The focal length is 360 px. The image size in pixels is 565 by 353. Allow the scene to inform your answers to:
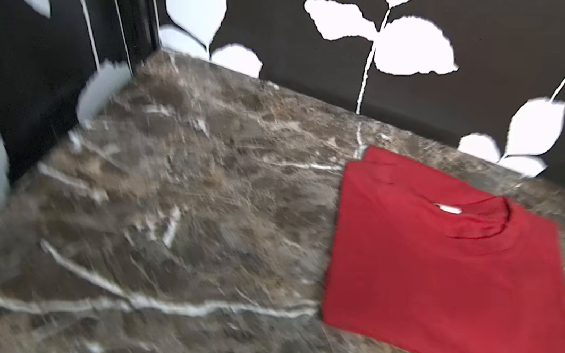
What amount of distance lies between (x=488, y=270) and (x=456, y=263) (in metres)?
0.038

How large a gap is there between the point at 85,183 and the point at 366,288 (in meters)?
0.276

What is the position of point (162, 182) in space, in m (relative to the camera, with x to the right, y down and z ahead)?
(-0.112, 0.007, 0.391)

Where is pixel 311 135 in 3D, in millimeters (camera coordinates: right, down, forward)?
(41, -48, 466)

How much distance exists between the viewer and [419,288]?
1.076 feet

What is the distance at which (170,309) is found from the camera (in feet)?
1.010

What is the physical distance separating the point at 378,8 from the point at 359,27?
0.031 metres

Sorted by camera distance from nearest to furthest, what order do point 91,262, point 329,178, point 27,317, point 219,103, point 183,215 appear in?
point 27,317, point 91,262, point 183,215, point 329,178, point 219,103

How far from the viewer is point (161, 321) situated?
0.989ft

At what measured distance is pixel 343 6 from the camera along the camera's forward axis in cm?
42.4

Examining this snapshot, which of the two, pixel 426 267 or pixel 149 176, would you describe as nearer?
pixel 426 267

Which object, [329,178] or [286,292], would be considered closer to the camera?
[286,292]

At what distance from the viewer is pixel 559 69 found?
37.8 centimetres

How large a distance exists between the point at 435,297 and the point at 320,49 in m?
0.315

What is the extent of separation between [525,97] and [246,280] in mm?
396

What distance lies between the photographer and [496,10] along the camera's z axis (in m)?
0.367

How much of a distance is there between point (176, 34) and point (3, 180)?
9.70 inches

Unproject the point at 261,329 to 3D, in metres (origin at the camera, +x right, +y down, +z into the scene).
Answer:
(-0.016, 0.120, 0.302)

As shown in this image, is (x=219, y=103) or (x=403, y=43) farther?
(x=219, y=103)

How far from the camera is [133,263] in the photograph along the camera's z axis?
1.088 feet

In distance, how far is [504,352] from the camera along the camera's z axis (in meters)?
0.285

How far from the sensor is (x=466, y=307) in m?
0.315

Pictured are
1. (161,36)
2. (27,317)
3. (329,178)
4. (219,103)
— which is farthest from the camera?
(161,36)
